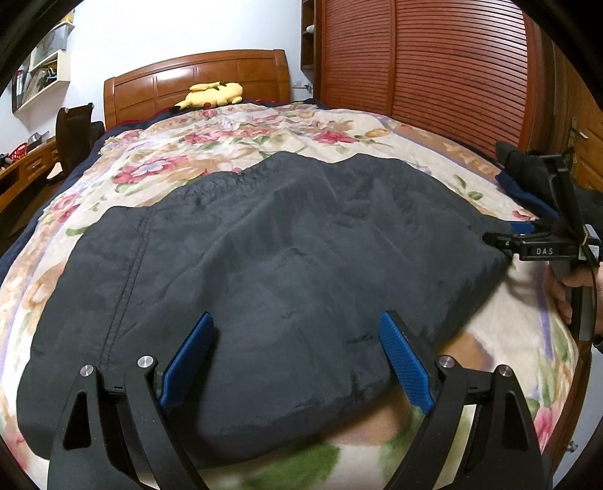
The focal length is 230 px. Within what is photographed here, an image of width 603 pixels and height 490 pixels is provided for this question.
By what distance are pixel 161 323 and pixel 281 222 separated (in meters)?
0.12

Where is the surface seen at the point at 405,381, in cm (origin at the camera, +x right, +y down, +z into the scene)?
(4.3, 5.0, 7.3)

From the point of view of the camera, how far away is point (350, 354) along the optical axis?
10.1 cm

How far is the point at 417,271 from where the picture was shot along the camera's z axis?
0.14 meters

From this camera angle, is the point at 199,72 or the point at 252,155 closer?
the point at 252,155

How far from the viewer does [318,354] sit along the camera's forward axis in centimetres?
10.1

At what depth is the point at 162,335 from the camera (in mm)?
111

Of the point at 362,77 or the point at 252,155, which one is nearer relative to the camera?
the point at 252,155

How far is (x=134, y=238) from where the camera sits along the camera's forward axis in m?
0.19

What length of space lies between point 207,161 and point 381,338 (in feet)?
1.73

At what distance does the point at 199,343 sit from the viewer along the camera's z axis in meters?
0.09

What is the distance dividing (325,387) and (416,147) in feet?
2.16

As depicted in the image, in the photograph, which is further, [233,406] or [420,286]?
[420,286]

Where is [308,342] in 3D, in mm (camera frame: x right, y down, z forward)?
(6, 42, 105)

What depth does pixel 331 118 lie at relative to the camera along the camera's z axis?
79.2cm

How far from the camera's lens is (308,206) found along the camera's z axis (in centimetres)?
20.7

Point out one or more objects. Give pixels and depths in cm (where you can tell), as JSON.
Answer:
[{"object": "slatted wooden wardrobe", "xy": [433, 64]}, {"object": "floral blanket", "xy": [264, 128], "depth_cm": 74.1}, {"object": "large dark grey garment", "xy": [264, 256], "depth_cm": 16.4}]

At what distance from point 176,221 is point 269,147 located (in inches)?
15.96
